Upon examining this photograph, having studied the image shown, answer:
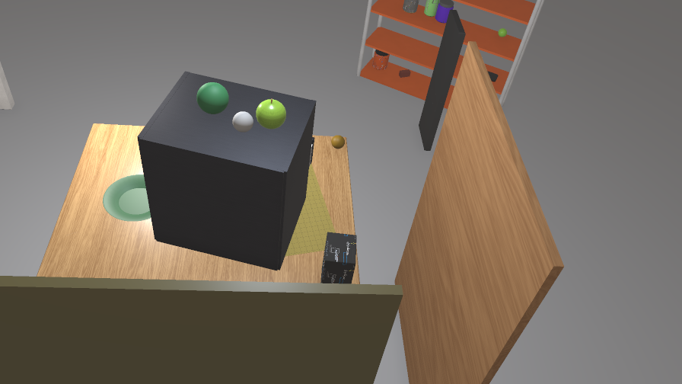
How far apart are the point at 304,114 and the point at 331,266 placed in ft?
1.103

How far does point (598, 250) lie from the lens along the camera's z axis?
2569 millimetres

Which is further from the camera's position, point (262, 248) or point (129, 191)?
point (129, 191)

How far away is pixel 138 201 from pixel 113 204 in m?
0.058

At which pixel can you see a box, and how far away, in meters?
(339, 258), 1.265 meters

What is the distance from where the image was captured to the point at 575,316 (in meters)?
2.307

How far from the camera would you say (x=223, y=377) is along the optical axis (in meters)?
1.172

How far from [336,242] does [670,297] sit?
181.2 centimetres

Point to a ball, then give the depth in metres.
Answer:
[243,121], 1.195 metres

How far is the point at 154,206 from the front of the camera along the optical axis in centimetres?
131.5

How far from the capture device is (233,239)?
4.393 ft

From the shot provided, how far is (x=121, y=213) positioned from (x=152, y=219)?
0.132 metres

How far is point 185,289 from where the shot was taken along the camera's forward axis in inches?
37.55

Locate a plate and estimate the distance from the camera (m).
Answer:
(128,199), 1.482 m

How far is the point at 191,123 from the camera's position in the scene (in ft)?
4.028

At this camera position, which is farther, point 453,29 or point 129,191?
point 453,29

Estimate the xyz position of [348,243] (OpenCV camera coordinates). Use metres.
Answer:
(0.016, 0.113, 1.298)

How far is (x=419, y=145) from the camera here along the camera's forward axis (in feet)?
9.583

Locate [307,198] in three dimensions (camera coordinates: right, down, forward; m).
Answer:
(-0.088, 0.017, 1.562)

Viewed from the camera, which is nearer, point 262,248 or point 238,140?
point 238,140
